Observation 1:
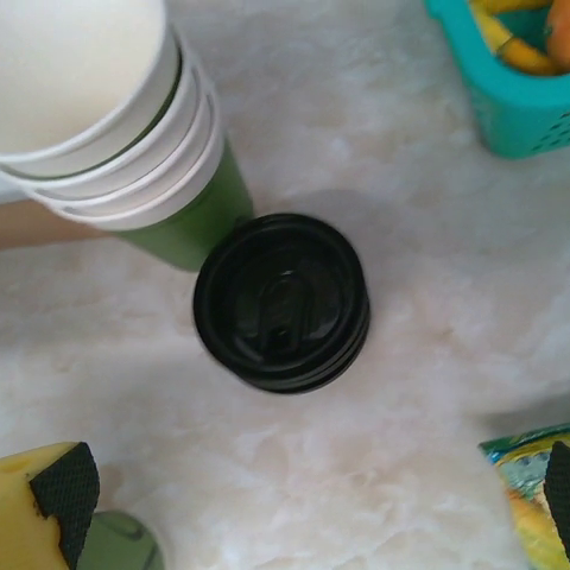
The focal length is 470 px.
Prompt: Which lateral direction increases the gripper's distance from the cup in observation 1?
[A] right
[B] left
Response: [A] right

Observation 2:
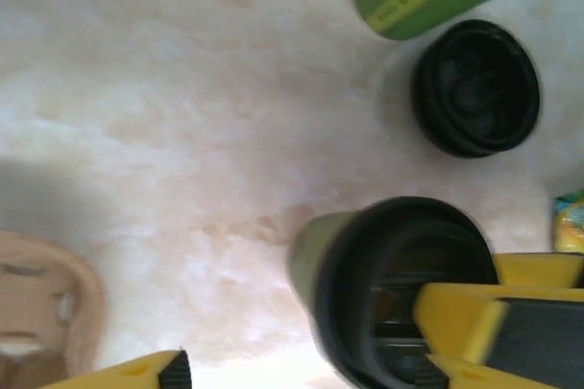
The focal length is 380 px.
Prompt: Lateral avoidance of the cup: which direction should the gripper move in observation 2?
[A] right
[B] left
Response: [B] left

